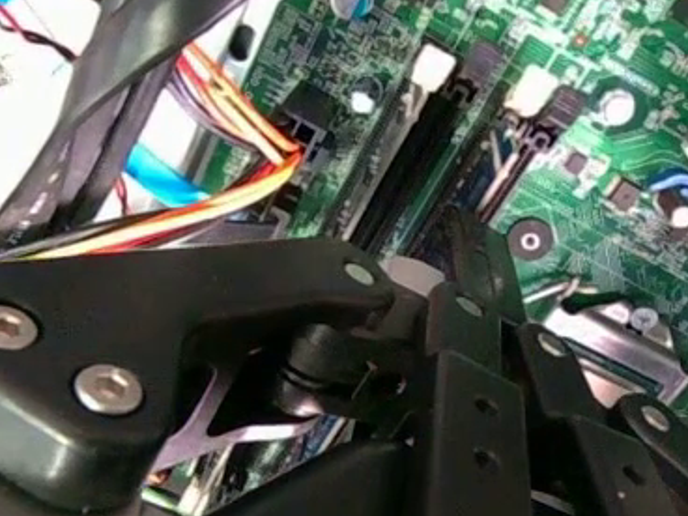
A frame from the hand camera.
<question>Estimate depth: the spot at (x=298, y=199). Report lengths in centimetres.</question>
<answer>17.5 centimetres</answer>
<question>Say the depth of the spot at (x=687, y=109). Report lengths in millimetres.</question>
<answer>168 millimetres</answer>
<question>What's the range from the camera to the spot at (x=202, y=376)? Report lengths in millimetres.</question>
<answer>101 millimetres</answer>
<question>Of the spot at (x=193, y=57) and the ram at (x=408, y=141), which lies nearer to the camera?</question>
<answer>the spot at (x=193, y=57)</answer>
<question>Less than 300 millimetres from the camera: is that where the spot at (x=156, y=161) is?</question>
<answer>yes</answer>
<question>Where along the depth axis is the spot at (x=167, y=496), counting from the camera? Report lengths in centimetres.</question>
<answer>23.7 centimetres</answer>
